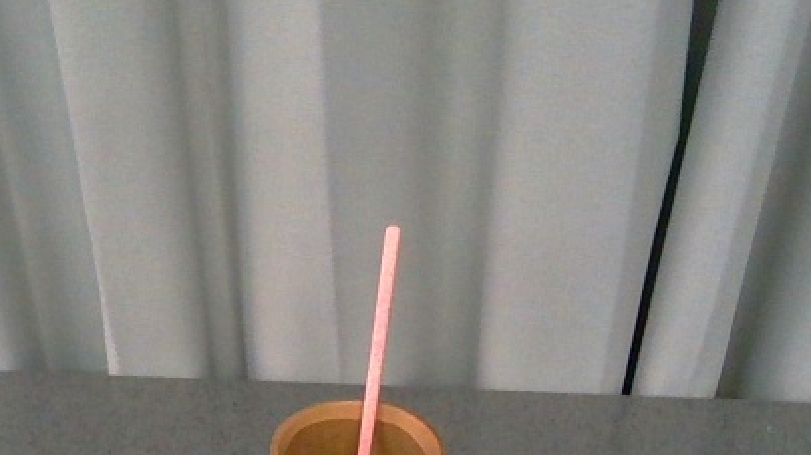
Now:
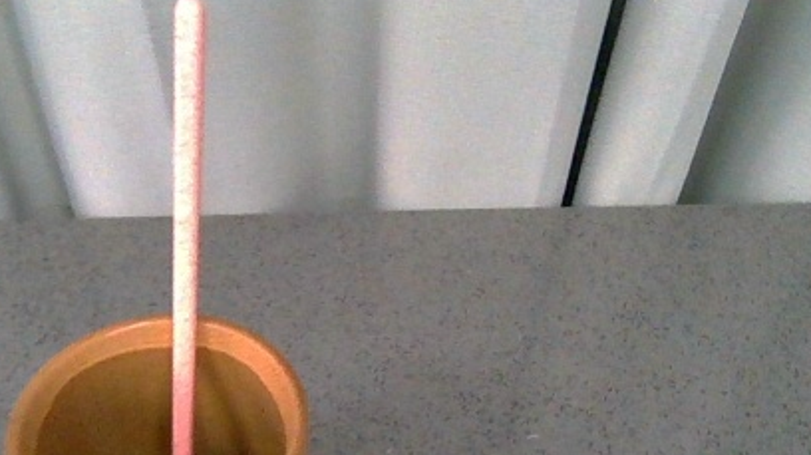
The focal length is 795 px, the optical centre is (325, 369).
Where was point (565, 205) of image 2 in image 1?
[624, 394]
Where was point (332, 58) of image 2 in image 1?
[451, 279]
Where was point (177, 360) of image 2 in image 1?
[365, 425]
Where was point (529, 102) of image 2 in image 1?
[593, 314]
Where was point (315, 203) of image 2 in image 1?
[430, 383]
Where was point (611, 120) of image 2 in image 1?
[656, 331]
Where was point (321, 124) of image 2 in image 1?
[439, 324]
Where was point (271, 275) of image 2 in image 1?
hidden
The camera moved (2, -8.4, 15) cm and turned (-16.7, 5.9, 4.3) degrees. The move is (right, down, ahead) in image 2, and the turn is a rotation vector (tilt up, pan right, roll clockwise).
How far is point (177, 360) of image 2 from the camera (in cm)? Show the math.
Match in image 1: (365, 425)
Lens distortion: small
Without the rotation = (365, 425) rotated by (16.7, -5.9, -4.3) degrees = (278, 190)
Disparity in y = 190 - 360 = -170 px
Pixels from centre = 190 - 369 = -179 px
Depth = (focal length * move down - pixels from centre * move ahead) / disparity = (795 * (-8.4) - (-179) * 15) / (-170) = (-6678 - (-2685)) / (-170) = -3993 / (-170) = 23.5 cm
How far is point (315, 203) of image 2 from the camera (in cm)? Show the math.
Match in image 1: (430, 383)
Lens distortion: small
Without the rotation = (430, 383) rotated by (16.7, -5.9, -4.3) degrees = (341, 141)
Disparity in y = 141 - 203 = -62 px
Pixels from centre = 141 - 369 = -228 px
Depth = (focal length * move down - pixels from centre * move ahead) / disparity = (795 * (-8.4) - (-228) * 15) / (-62) = (-6678 - (-3420)) / (-62) = -3258 / (-62) = 52.5 cm
